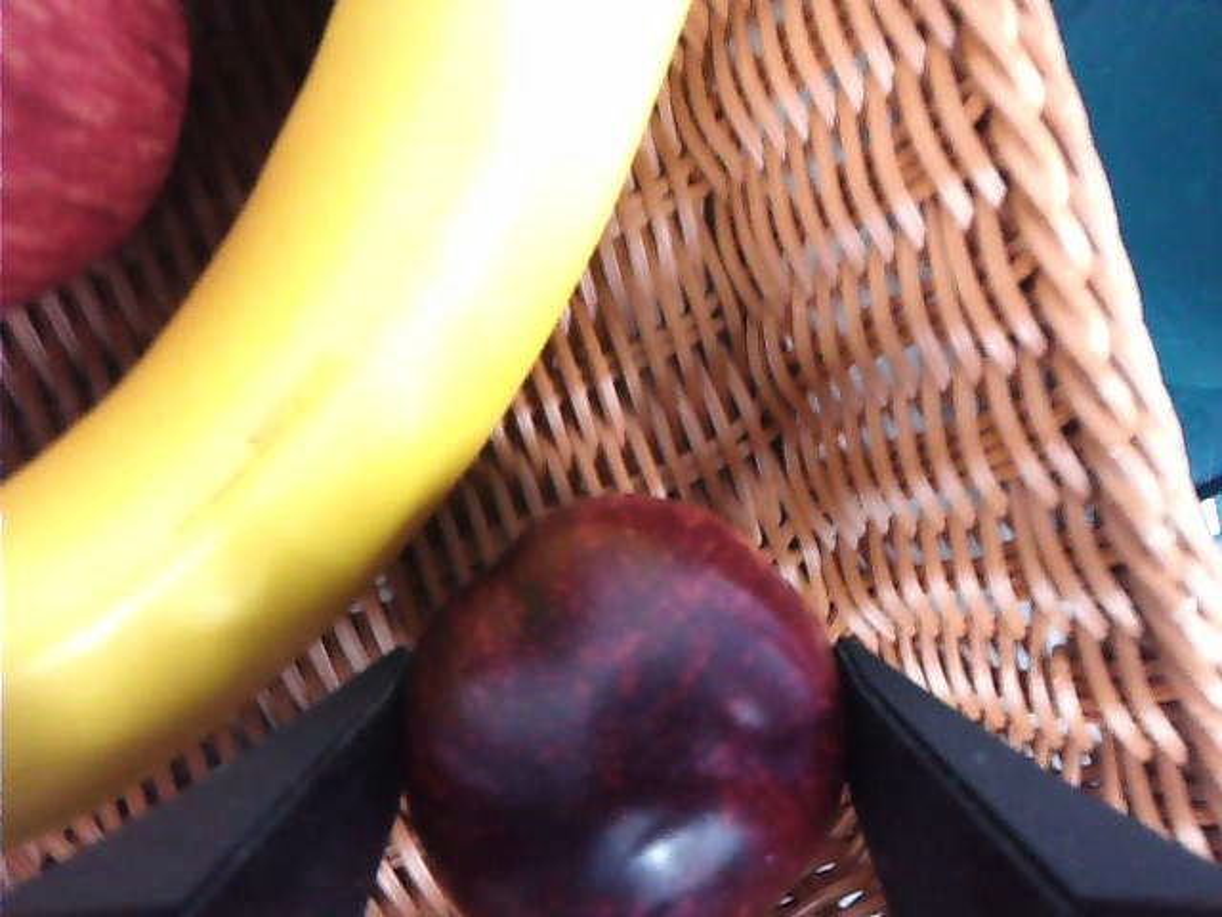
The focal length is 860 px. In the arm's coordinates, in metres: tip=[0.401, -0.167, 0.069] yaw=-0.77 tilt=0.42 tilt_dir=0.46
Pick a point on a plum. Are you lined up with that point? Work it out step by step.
Plum: pixel (621, 707)
Going straight down, the gripper lands at: (632, 667)
Error right in the image ≈ -0.005 m
Error up in the image ≈ 0.001 m
Image right, in the arm's axes = (cos(yaw), sin(yaw)) = (cos(-0.77), sin(-0.77)) = (0.718, -0.696)
Image up, in the arm's axes = (-sin(yaw), cos(yaw)) = (0.696, 0.718)
Move = error right × image right + error up × image up = -0.005 × (0.718, -0.696) + 0.001 × (0.696, 0.718) = (-0.003, 0.004) m
Goal = tip + move = (0.401, -0.167) + (-0.003, 0.004) = (0.398, -0.163) m
Distance to move = √((-0.003)² + 0.004²) = 0.005 m
Lined up (within 0.02 m)? 0.005 < 0.02, so yes
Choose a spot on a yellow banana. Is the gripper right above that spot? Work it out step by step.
Yellow banana: pixel (344, 383)
Going straight down, the gripper lands at: (632, 667)
Error right in the image ≈ -0.037 m
Error up in the image ≈ 0.038 m
Image right, in the arm's axes = (cos(yaw), sin(yaw)) = (cos(-0.77), sin(-0.77)) = (0.718, -0.696)
Image up, in the arm's axes = (-sin(yaw), cos(yaw)) = (0.696, 0.718)
Move = error right × image right + error up × image up = -0.037 × (0.718, -0.696) + 0.038 × (0.696, 0.718) = (0.000, 0.053) m
Goal = tip + move = (0.401, -0.167) + (0.000, 0.053) = (0.401, -0.114) m
Distance to move = √(0.000² + 0.053²) = 0.053 m
Lined up (within 0.02 m)? 0.053 ≥ 0.02, so no
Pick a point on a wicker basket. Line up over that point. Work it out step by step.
Wicker basket: pixel (917, 383)
Going straight down, the gripper lands at: (632, 667)
Error right in the image ≈ 0.043 m
Error up in the image ≈ 0.040 m
Image right, in the arm's axes = (cos(yaw), sin(yaw)) = (cos(-0.77), sin(-0.77)) = (0.718, -0.696)
Image up, in the arm's axes = (-sin(yaw), cos(yaw)) = (0.696, 0.718)
Move = error right × image right + error up × image up = 0.043 × (0.718, -0.696) + 0.040 × (0.696, 0.718) = (0.059, -0.001) m
Goal = tip + move = (0.401, -0.167) + (0.059, -0.001) = (0.460, -0.168) m
Distance to move = √(0.059² + (-0.001)²) = 0.059 m
Already lined up (within 0.02 m)? 0.059 ≥ 0.02, so no
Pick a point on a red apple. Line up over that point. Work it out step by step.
Red apple: pixel (77, 134)
Going straight down, the gripper lands at: (632, 667)
Error right in the image ≈ -0.065 m
Error up in the image ≈ 0.065 m
Image right, in the arm's axes = (cos(yaw), sin(yaw)) = (cos(-0.77), sin(-0.77)) = (0.718, -0.696)
Image up, in the arm's axes = (-sin(yaw), cos(yaw)) = (0.696, 0.718)
Move = error right × image right + error up × image up = -0.065 × (0.718, -0.696) + 0.065 × (0.696, 0.718) = (-0.001, 0.092) m
Goal = tip + move = (0.401, -0.167) + (-0.001, 0.092) = (0.400, -0.075) m
Distance to move = √((-0.001)² + 0.092²) = 0.092 m
Already lined up (within 0.02 m)? 0.092 ≥ 0.02, so no
